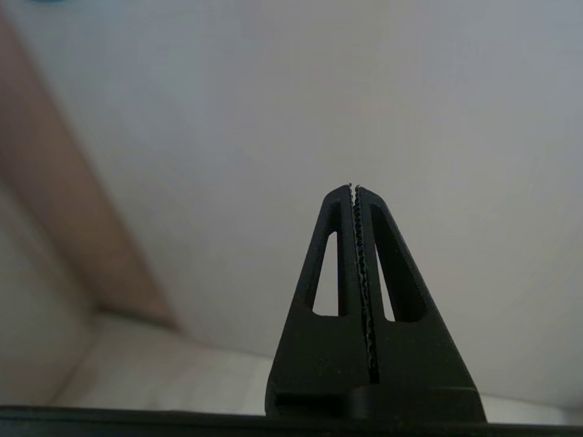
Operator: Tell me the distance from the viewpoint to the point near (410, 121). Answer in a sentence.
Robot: Relative to the camera, the point near (410, 121) sits at a depth of 43.3 centimeters.
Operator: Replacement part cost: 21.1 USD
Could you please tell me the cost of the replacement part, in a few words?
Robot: 21.1 USD
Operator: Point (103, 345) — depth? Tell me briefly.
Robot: From the lens, point (103, 345) is about 107.6 centimeters away.
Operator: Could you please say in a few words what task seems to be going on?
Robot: Unclear; the closed gripper holds nothing visible.
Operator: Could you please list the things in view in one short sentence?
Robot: A black gripper is in front of a plain pale surface, with a brown strip on the left and a bit of blue at the top left.
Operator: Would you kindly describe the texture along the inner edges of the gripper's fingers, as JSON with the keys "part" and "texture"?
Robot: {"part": "inner edges of the gripper fingers", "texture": "jagged, toothed ridges"}
